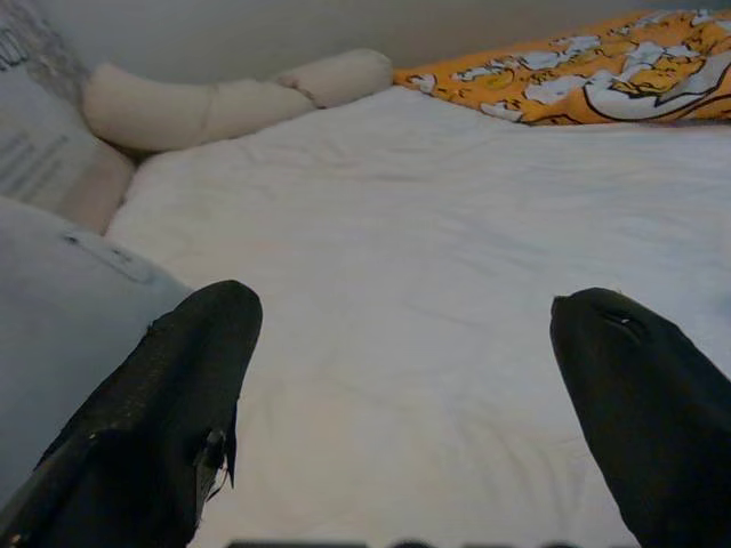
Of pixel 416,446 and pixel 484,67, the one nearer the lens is pixel 416,446.
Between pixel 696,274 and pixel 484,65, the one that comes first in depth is pixel 696,274.
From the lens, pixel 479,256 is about four hundred ninety-eight millimetres away.
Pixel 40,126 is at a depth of seven hundred seventy-nine millimetres.
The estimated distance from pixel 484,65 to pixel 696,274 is nine hundred eight millimetres.
